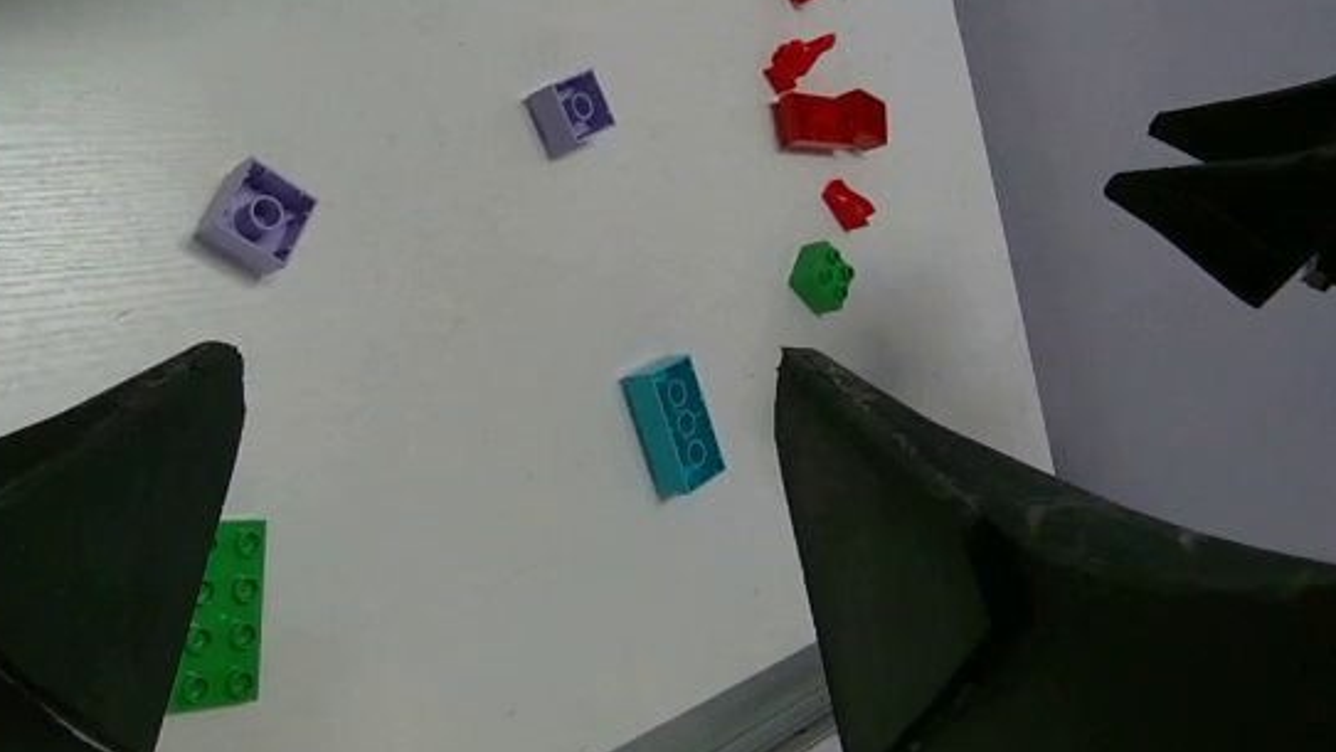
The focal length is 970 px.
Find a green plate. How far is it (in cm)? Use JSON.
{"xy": [220, 615], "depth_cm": 34.4}
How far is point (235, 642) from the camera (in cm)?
34.2
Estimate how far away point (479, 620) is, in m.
0.419
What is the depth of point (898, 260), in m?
0.679
